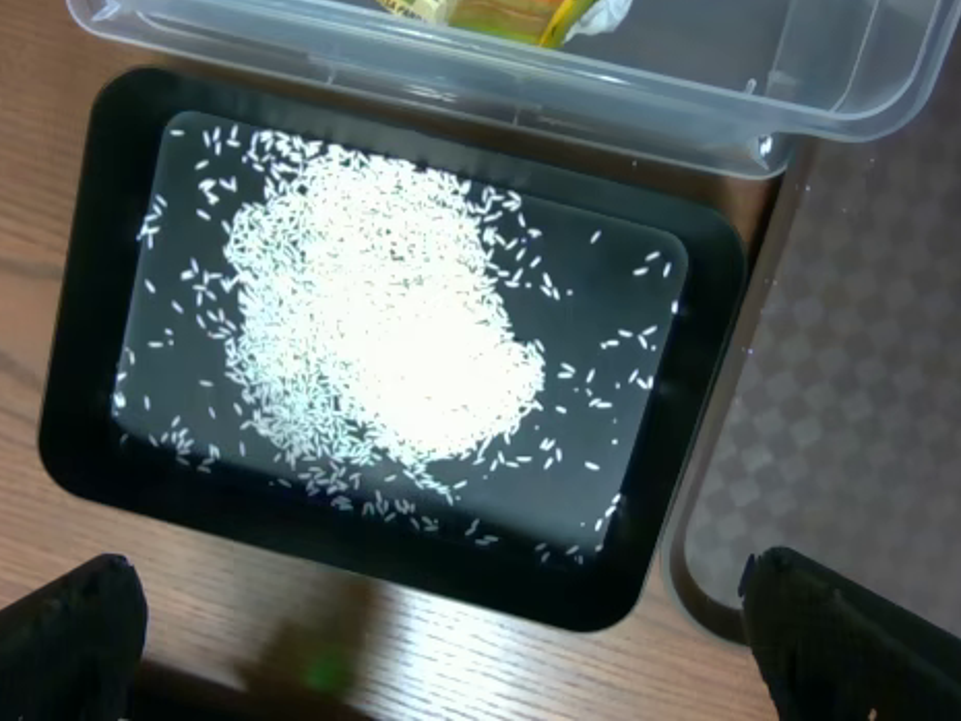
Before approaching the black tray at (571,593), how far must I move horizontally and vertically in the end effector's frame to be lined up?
0.063 meters to the right; 0.168 meters down
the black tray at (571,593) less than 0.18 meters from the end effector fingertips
no
